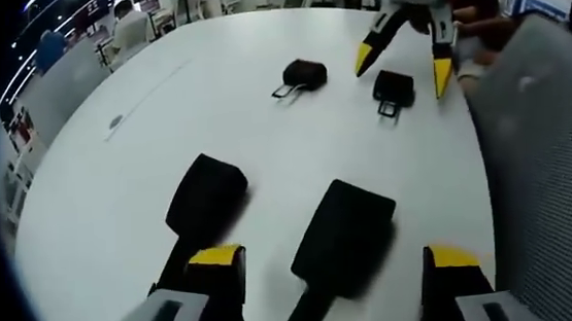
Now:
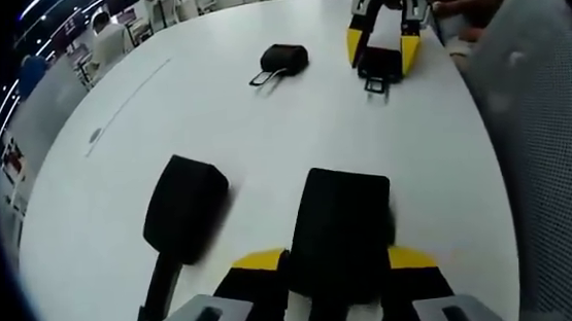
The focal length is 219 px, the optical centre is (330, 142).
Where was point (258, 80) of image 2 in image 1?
[280, 92]
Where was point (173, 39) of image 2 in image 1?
[196, 37]
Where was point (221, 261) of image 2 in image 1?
hidden
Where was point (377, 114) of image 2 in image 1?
[387, 136]
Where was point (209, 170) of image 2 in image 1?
[233, 171]
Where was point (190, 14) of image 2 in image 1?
[214, 11]
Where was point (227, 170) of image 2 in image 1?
[247, 172]
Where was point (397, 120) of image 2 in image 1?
[403, 143]
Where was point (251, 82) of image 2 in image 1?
[274, 94]
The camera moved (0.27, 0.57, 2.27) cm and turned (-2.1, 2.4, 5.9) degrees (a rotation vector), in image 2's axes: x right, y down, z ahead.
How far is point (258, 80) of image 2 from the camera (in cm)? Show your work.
Same point in image 1: (280, 92)
Lens distortion: small
Corrected for the turn = (280, 92) rotated by (2.1, -2.4, -5.9) degrees = (264, 89)
Parallax in y = 89 - 80 = 9 px, too small to triangulate
Depth by eye ≈ 24.8 cm
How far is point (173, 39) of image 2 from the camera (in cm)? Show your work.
Same point in image 1: (196, 37)
Lens distortion: too large to triangulate
Depth by eye ≈ 48.3 cm
